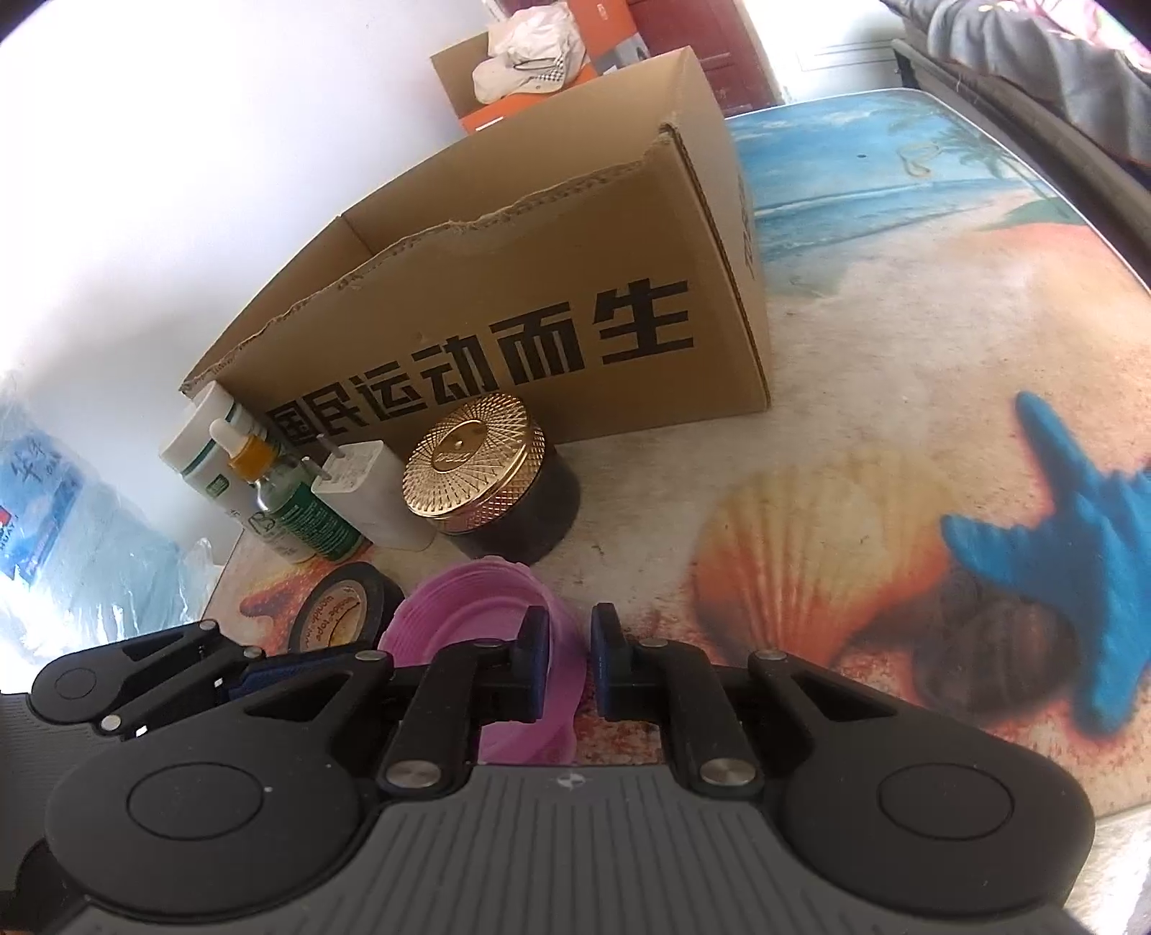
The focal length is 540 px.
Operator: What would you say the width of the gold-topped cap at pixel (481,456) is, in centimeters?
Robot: 5.1 cm
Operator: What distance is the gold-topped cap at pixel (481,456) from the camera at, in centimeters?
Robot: 18.0 cm
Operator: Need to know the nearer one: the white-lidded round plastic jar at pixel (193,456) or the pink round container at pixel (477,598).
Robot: the pink round container
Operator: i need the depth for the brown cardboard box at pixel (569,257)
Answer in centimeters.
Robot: 15.1 cm
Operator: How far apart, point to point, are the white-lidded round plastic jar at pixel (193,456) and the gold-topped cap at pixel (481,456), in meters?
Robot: 0.162 m
